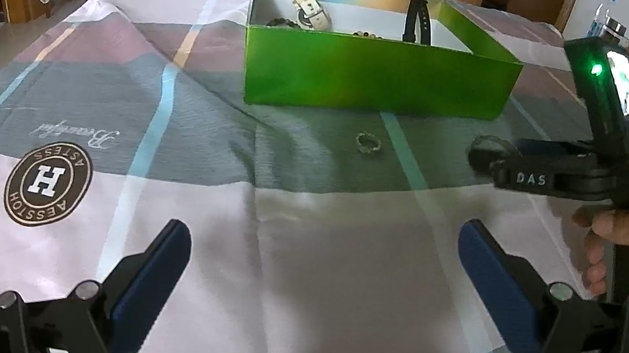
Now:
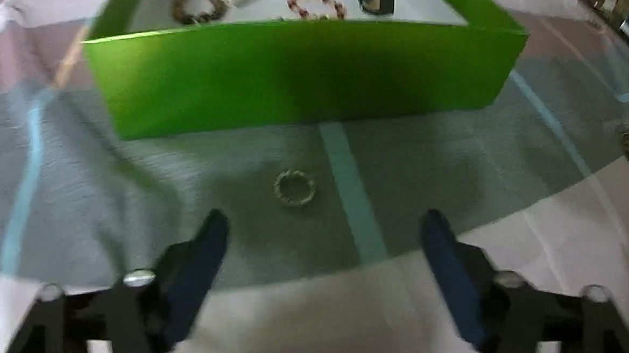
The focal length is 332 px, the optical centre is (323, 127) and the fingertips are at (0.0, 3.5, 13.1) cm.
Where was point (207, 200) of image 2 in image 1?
[313, 142]
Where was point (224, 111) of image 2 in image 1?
[323, 93]
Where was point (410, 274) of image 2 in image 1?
[443, 200]
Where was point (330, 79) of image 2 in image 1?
[388, 81]
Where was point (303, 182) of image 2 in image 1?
[373, 140]
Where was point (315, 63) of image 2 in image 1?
[385, 67]
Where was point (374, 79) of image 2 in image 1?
[418, 85]
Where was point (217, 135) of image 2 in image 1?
[314, 109]
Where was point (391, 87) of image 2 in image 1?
[429, 93]
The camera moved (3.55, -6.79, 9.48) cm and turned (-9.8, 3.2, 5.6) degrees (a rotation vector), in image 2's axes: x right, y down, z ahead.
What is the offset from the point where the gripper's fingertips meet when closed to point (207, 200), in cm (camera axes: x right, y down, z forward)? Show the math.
Same point in image 1: (313, 142)
Lens distortion: small
Without the rotation = (313, 142) rotated by (9.8, -3.2, -5.6) degrees = (293, 87)
Disparity in y = 87 - 200 = -113 px
Pixels from centre = 87 - 127 = -40 px
Depth = (focal length * move down - pixels from centre * move ahead) / disparity = (332 * (-6.79) - (-40) * 9.48) / (-113) = (-2254.28 - (-379.2)) / (-113) = -1875.08 / (-113) = 16.6 cm
Right of the camera ~ -6.1 cm
Down from the camera ~ 3.9 cm
Offset = (right, down, depth) - fingertips = (-6.1, 3.9, 16.6) - (0.0, 3.5, 13.1) = (-6.1, 0.4, 3.5) cm
Would the fingertips close on that exact spot? no
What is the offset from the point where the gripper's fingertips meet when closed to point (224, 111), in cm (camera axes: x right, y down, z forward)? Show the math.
Same point in image 1: (323, 93)
Lens distortion: small
Without the rotation = (323, 93) rotated by (9.8, -3.2, -5.6) degrees = (298, 35)
Disparity in y = 35 - 111 = -76 px
Pixels from centre = 35 - 127 = -92 px
Depth = (focal length * move down - pixels from centre * move ahead) / disparity = (332 * (-6.79) - (-92) * 9.48) / (-76) = (-2254.28 - (-872.16)) / (-76) = -1382.12 / (-76) = 18.2 cm
Right of the camera ~ -5.6 cm
Down from the camera ~ -0.9 cm
Offset = (right, down, depth) - fingertips = (-5.6, -0.9, 18.2) - (0.0, 3.5, 13.1) = (-5.6, -4.4, 5.1) cm
Would the fingertips close on that exact spot? no
